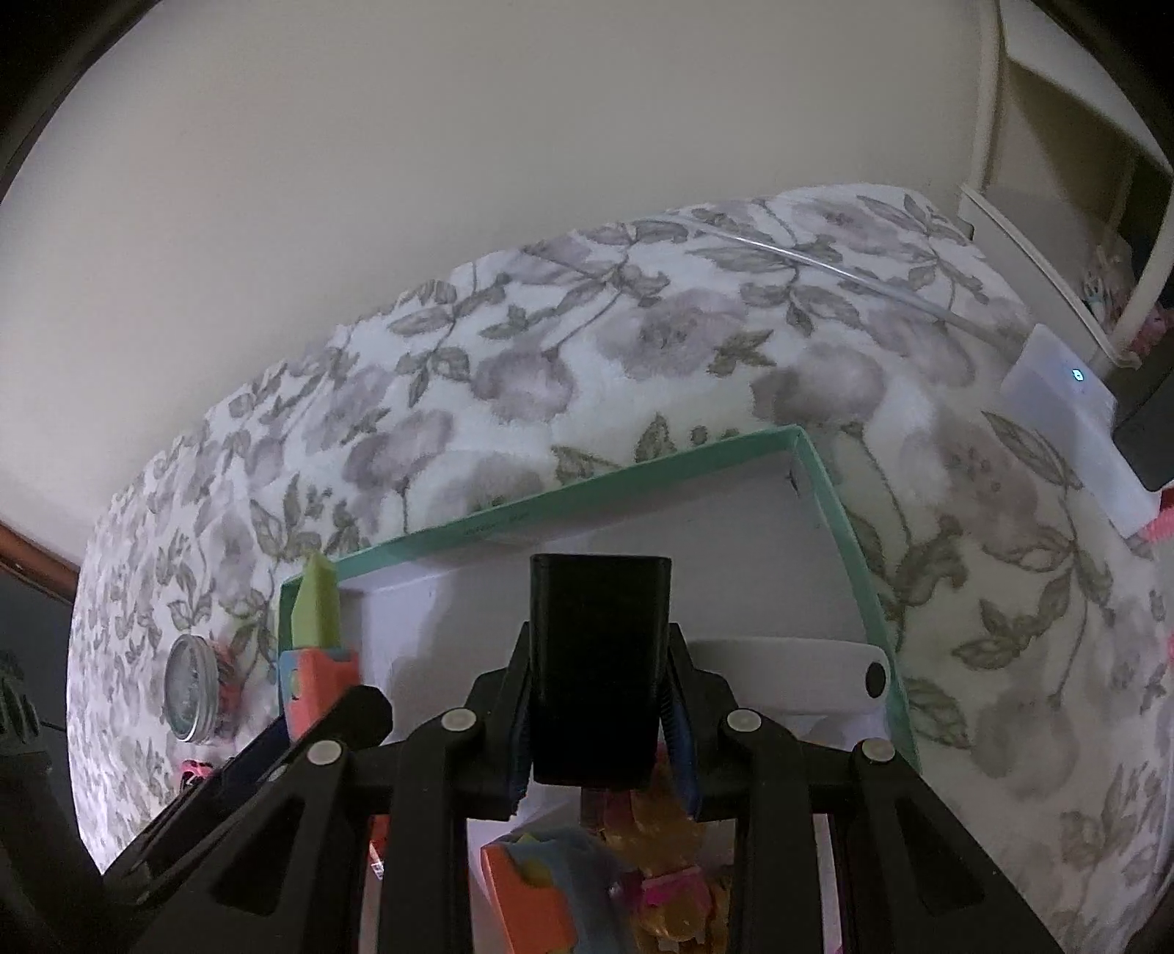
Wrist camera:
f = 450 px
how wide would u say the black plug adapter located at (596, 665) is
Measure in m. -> Just about 0.028 m.
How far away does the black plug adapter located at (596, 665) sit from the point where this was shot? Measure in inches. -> Depth: 3.5 in.
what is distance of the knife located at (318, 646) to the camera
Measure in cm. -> 12.5 cm or so.
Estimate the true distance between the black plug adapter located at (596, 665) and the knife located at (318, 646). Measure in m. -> Just about 0.099 m.
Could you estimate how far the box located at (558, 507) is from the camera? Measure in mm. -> About 162 mm from the camera.
